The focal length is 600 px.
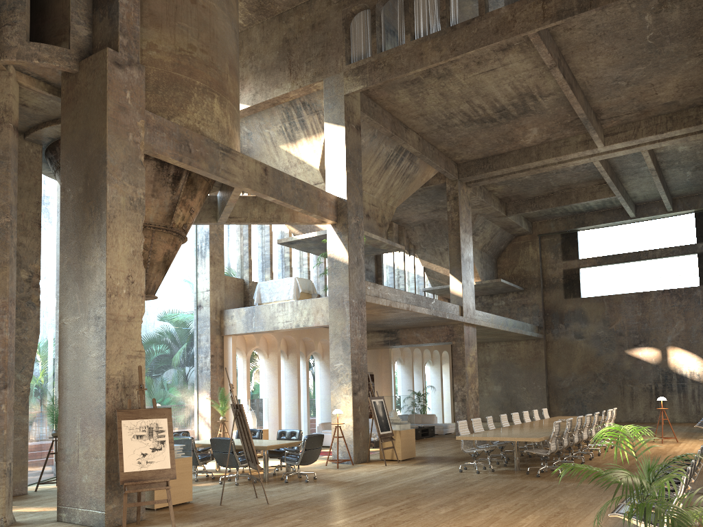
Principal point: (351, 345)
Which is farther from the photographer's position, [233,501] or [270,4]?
[270,4]

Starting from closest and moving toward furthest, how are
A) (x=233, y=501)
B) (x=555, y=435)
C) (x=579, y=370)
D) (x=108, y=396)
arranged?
(x=108, y=396) → (x=233, y=501) → (x=555, y=435) → (x=579, y=370)

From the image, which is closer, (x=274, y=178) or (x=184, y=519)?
(x=184, y=519)

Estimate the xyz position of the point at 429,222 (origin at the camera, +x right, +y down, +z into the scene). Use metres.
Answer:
(3.36, -5.27, 25.98)

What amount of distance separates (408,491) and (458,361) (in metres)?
10.8

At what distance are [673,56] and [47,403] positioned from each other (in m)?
40.9

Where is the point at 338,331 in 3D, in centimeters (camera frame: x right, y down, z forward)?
(-32, -33, 1426)

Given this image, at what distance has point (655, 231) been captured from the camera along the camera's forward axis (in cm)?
5192

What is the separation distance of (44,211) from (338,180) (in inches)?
1539

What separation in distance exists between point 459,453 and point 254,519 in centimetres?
845

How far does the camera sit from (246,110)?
16.4m

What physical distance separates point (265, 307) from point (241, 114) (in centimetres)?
545

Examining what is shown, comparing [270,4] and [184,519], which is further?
[270,4]

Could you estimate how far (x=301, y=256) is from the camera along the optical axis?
20.5 m

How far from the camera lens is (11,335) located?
841 cm

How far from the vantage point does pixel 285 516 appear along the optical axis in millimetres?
8297

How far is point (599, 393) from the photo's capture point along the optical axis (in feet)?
87.9

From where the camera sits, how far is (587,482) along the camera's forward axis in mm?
10529

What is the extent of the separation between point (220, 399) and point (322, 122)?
25.5 feet

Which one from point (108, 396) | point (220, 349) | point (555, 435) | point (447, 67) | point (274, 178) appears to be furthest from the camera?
point (220, 349)

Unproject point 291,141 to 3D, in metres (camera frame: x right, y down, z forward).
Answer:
(-1.65, -5.60, 16.60)

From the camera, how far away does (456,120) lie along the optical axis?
17.3m

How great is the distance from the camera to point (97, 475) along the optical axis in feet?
26.0
